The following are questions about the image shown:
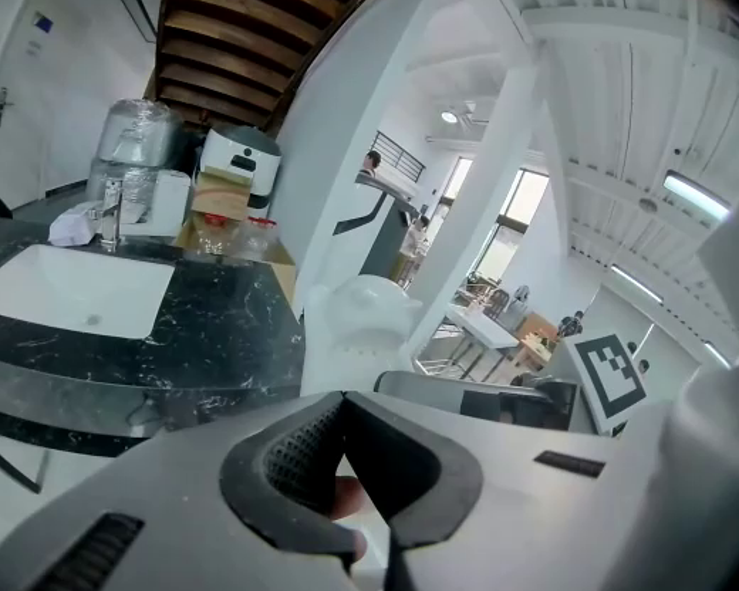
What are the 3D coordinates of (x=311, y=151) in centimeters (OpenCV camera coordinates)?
(-32.3, -86.1, 109.7)

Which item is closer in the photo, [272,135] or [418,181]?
[272,135]

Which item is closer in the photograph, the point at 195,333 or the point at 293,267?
the point at 195,333

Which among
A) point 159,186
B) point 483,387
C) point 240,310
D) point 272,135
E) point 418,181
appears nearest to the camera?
point 483,387

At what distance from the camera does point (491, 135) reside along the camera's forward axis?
3.827 feet

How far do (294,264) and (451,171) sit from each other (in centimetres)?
815.1

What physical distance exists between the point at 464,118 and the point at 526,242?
438.6cm

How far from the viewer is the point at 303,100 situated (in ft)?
4.79

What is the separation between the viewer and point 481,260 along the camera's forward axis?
6713 mm

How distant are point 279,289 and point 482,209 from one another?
4.167 ft

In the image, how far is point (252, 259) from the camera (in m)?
1.11

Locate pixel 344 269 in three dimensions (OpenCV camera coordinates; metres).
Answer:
(-0.166, -0.178, 1.435)

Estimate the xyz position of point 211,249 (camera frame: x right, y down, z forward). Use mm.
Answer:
(-829, -244, 937)

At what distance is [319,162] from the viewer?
1003 mm

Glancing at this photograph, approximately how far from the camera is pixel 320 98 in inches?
45.51

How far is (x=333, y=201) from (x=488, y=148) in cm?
113.8

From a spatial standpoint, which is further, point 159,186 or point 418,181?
point 418,181

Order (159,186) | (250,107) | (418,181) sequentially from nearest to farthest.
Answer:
(159,186) → (250,107) → (418,181)

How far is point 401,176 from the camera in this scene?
6747 millimetres

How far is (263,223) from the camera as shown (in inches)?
45.16

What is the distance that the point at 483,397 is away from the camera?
0.12 metres

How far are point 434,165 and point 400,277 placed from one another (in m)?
7.18

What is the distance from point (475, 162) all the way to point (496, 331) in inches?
52.25
